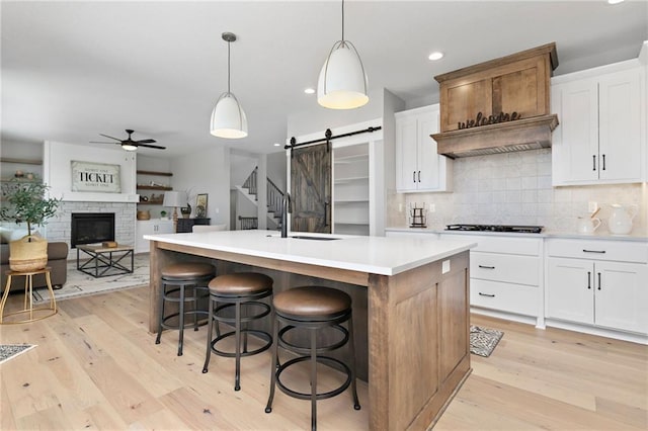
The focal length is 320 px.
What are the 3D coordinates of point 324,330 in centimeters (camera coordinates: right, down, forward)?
(0, 81, 225)

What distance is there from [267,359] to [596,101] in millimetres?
3720

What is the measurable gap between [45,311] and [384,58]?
4.56 meters

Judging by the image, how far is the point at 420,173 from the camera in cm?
414

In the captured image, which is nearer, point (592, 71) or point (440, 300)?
point (440, 300)

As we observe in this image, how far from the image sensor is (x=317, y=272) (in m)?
1.68

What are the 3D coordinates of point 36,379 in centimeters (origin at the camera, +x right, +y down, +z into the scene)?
(-187, 107, 209)

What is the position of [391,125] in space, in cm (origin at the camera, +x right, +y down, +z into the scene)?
(90, -120, 430)

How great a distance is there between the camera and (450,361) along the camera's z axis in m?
1.93

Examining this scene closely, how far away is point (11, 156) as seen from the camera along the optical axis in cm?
730

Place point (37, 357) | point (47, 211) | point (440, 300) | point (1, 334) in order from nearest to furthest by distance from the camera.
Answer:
point (440, 300), point (37, 357), point (1, 334), point (47, 211)

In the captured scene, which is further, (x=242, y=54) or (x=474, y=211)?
(x=474, y=211)

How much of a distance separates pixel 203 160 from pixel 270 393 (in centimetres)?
769

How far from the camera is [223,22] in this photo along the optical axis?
8.90ft

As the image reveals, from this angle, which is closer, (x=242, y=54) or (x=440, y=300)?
(x=440, y=300)

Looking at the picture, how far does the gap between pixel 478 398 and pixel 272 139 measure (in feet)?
20.3

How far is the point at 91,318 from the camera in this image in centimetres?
329

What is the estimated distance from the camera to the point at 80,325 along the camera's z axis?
3.09 meters

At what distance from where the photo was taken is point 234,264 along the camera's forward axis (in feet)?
9.88

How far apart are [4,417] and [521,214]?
4547mm

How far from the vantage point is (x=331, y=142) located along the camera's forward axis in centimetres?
466

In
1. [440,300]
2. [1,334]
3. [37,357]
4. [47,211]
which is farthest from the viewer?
[47,211]

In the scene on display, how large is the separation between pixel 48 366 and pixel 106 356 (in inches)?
13.7
